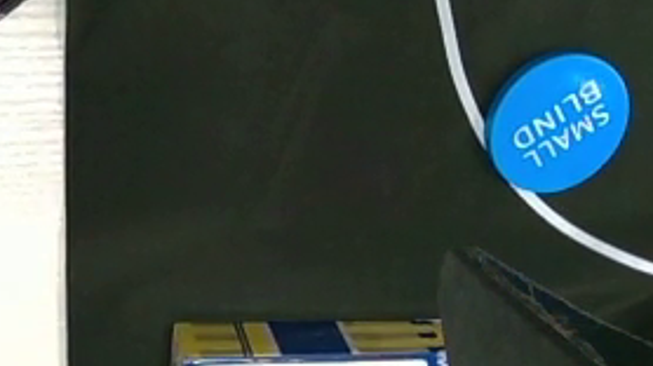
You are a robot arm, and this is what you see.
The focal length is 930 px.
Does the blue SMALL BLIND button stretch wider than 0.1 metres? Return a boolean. false
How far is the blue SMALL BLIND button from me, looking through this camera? Looks like 0.308 metres.
